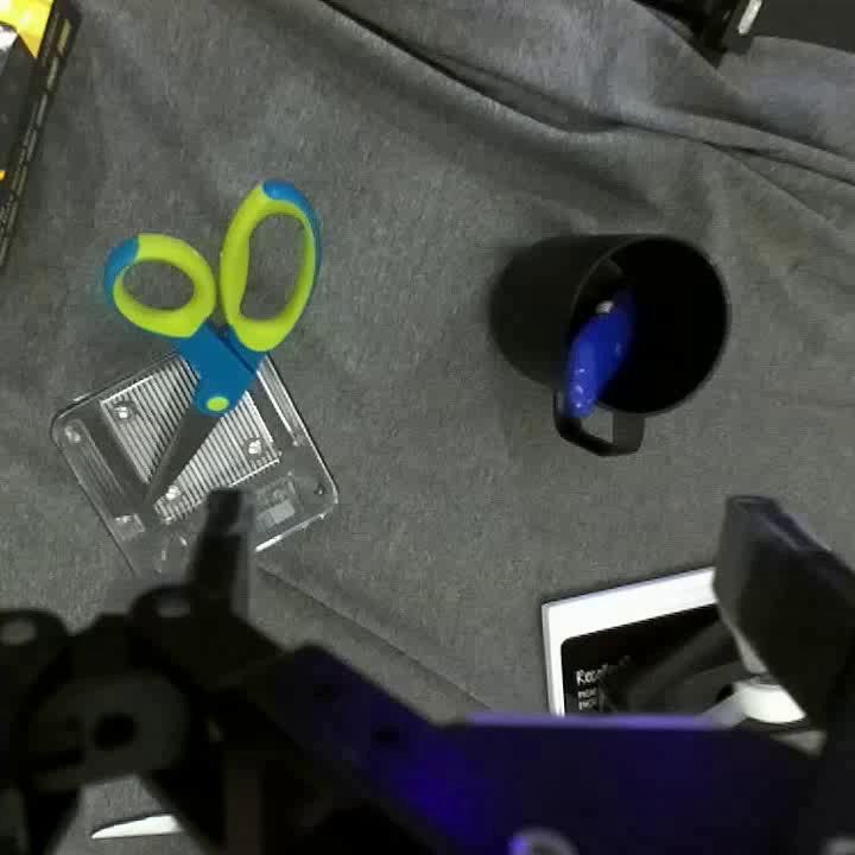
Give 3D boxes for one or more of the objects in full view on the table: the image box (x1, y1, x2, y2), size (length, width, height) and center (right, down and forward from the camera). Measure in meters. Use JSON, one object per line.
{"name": "black mug", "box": [490, 235, 730, 456], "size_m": [0.115, 0.096, 0.081], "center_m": [0.087, -0.044, 0.475]}

